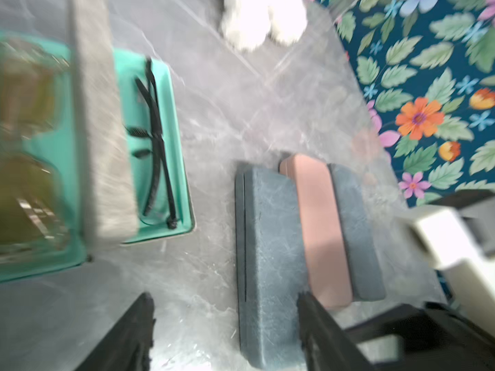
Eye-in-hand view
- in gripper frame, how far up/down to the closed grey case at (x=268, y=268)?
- Down: 3.0 inches
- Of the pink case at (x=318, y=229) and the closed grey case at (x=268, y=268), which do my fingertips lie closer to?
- The closed grey case
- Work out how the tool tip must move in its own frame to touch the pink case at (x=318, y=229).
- Right: 3.9 inches, down: 3.4 inches, forward: 5.7 inches
